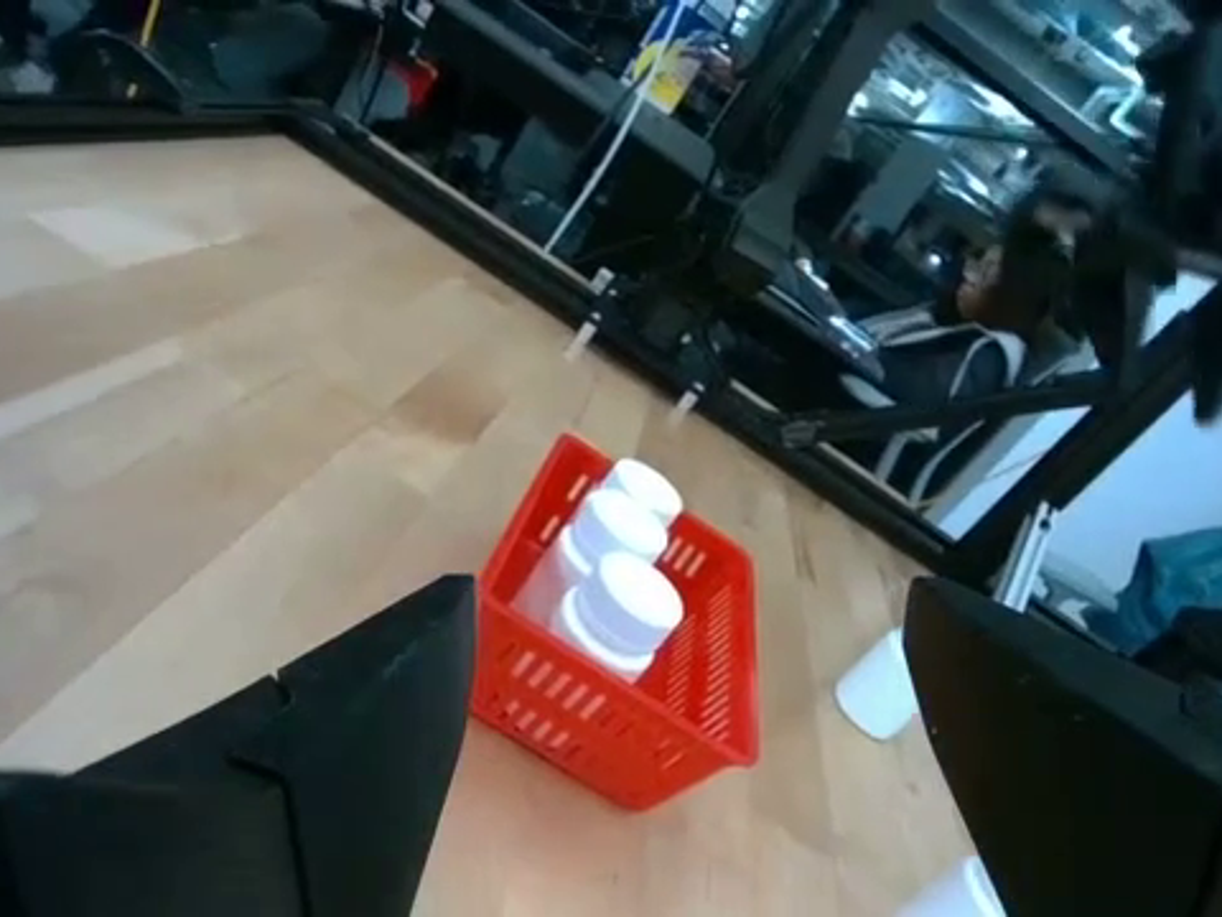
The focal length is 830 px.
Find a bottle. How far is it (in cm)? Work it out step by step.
Position in the image: (617, 622)
Edges: (590, 655), (651, 566)
Size in pixels = √((651 − 590)² + (655 − 566)²) = 108 px
True size ≈ 4.0 cm
Depth = focal length × true size / size in pixels = 830 × 4.0 / 108 = 30.7 cm
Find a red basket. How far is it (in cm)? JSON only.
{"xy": [640, 737], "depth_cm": 29.6}
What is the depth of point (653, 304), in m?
0.731
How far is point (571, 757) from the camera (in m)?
0.310
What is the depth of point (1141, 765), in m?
0.063
